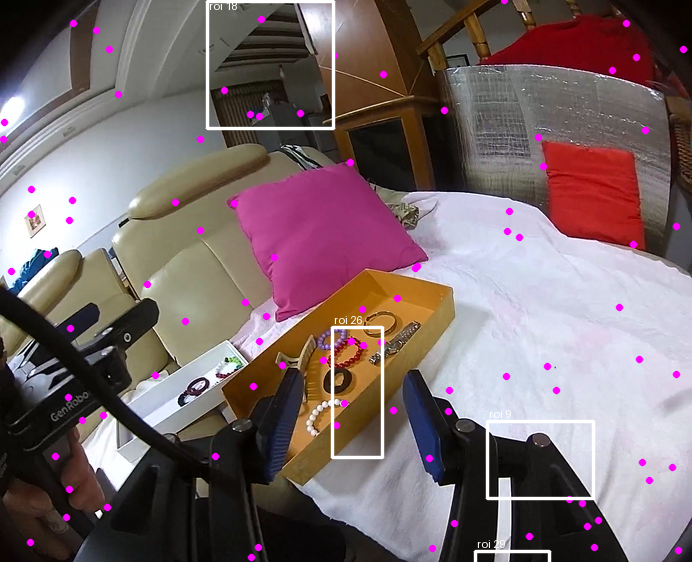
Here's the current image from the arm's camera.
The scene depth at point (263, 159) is 811 millimetres.
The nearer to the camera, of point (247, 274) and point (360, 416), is point (360, 416).
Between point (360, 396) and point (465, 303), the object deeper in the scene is point (465, 303).
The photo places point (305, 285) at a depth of 563 millimetres.
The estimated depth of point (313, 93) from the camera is 4378 millimetres.
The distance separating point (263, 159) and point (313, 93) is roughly 5418 millimetres.
